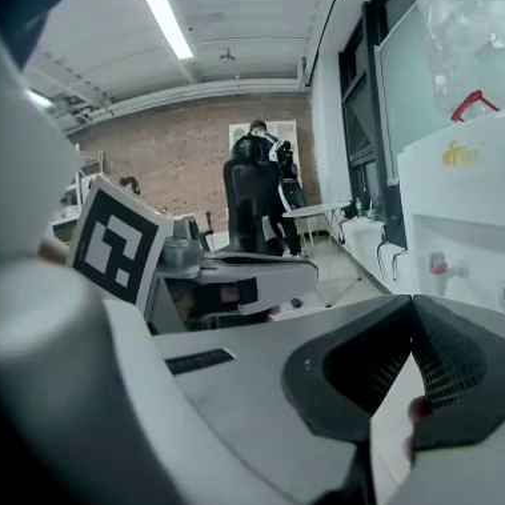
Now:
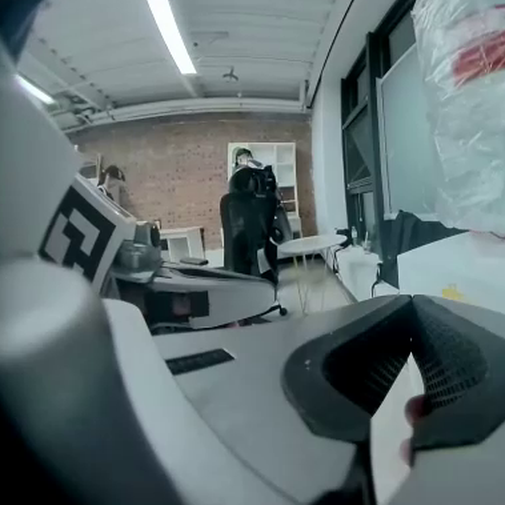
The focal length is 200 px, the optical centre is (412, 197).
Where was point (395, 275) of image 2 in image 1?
[401, 233]
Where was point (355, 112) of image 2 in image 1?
[354, 83]
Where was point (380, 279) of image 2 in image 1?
[385, 240]
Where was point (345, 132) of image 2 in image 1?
[345, 105]
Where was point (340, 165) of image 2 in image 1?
[341, 139]
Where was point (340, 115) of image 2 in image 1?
[339, 88]
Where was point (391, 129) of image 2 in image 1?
[391, 95]
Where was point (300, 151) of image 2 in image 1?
[301, 129]
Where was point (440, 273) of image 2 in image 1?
[438, 141]
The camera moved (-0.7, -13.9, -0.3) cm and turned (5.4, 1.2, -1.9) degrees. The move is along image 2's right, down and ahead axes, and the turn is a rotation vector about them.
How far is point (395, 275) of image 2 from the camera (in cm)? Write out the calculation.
Match in image 1: (401, 233)
Lens distortion: small
Corrected for the turn = (401, 233) rotated by (-5.4, -1.2, 1.9) degrees = (395, 252)
Disparity in y = 252 − 275 = -23 px
Pixels from centre = 252 − 197 = 55 px
Depth = (focal length × move down − pixels from centre × move ahead) / disparity = (200 × (-13.9) − 55 × (-0.3)) / (-23) = (-2780 − (-16.5)) / (-23) = -2763.5 / (-23) = 120.2 cm
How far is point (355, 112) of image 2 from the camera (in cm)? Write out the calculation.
Match in image 1: (354, 83)
Lens distortion: too large to triangulate
Estimated depth ≈ 207.1 cm
